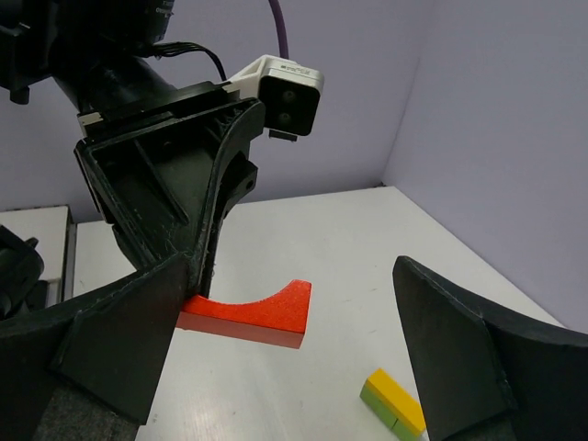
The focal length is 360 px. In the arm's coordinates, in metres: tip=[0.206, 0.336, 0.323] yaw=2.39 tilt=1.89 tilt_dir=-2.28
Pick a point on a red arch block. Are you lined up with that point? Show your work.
Red arch block: at (272, 321)
Spot straight below the gripper: (283, 297)
Offset right in the picture ≈ -0.005 m
Offset up in the picture ≈ -0.008 m
Picture right, in the arm's axes = (cos(yaw), sin(yaw)) = (cos(2.39), sin(2.39)) = (-0.731, 0.683)
Picture up, in the arm's axes = (-sin(yaw), cos(yaw)) = (-0.683, -0.731)
Move = offset right × picture right + offset up × picture up = -0.005 × (-0.731, 0.683) + (-0.008) × (-0.683, -0.731) = (0.009, 0.002) m
New position = tip + move = (0.206, 0.336) + (0.009, 0.002) = (0.215, 0.338) m
Length of the move = √(0.009² + 0.002²) = 0.009 m
Lined up (within 0.02 m)? 0.009 < 0.02, so yes
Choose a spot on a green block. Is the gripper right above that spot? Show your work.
Green block: at (387, 417)
Spot straight below the gripper: (283, 297)
Offset right in the picture ≈ 0.140 m
Offset up in the picture ≈ 0.111 m (measured in the arm's xy plane; from this camera angle, the point appears below the landing spot)
Picture right, in the arm's axes = (cos(yaw), sin(yaw)) = (cos(2.39), sin(2.39)) = (-0.731, 0.683)
Picture up, in the arm's axes = (-sin(yaw), cos(yaw)) = (-0.683, -0.731)
Move = offset right × picture right + offset up × picture up = 0.140 × (-0.731, 0.683) + 0.111 × (-0.683, -0.731) = (-0.178, 0.014) m
New position = tip + move = (0.206, 0.336) + (-0.178, 0.014) = (0.028, 0.350) m
Length of the move = √((-0.178)² + 0.014²) = 0.179 m
Lined up (within 0.02 m)? 0.179 ≥ 0.02, so no
